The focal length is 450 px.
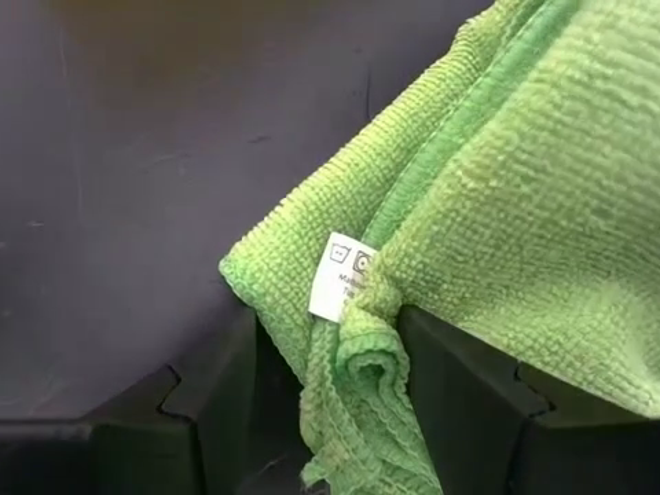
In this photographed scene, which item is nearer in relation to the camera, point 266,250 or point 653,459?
point 653,459

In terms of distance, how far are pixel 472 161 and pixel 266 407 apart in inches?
3.07

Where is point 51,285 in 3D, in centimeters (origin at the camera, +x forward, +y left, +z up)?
(11.5, 7.6, -1.0)

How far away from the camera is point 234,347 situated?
0.263 feet

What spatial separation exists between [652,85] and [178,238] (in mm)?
116

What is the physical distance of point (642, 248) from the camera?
108 millimetres

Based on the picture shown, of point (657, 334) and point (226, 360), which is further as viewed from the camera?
point (657, 334)

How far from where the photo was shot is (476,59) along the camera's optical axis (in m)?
0.122

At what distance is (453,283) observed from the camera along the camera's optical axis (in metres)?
0.110

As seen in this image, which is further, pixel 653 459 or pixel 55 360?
pixel 55 360

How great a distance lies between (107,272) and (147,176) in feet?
0.097

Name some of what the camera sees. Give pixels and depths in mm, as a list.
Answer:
- small white care label (341, 272): 109 mm

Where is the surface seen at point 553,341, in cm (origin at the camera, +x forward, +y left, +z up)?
(10.9, -5.2, -2.2)

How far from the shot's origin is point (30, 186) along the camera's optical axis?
4.65 inches

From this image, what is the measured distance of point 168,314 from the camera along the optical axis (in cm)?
11.9

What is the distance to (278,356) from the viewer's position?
11.0 centimetres

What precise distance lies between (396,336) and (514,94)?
2.55 inches

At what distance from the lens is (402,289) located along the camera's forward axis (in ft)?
0.356
